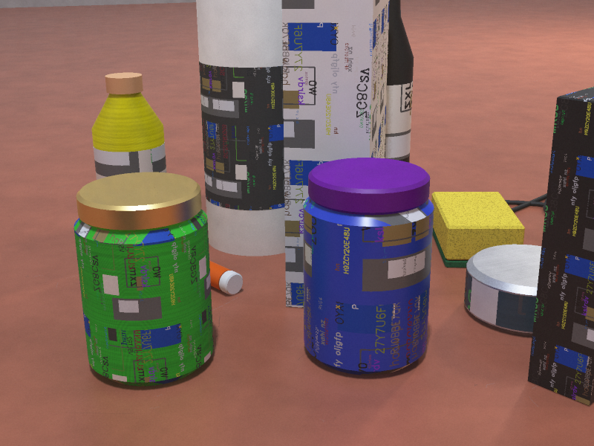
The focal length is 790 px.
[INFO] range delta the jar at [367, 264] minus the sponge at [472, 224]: -175 millimeters
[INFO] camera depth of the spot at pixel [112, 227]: 427 millimeters
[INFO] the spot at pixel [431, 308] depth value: 557 millimeters
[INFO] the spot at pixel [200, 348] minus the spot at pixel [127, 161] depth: -176 millimeters
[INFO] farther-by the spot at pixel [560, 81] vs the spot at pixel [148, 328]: 1007 millimeters
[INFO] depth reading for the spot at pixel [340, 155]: 516 millimeters
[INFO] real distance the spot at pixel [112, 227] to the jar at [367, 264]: 142 millimeters
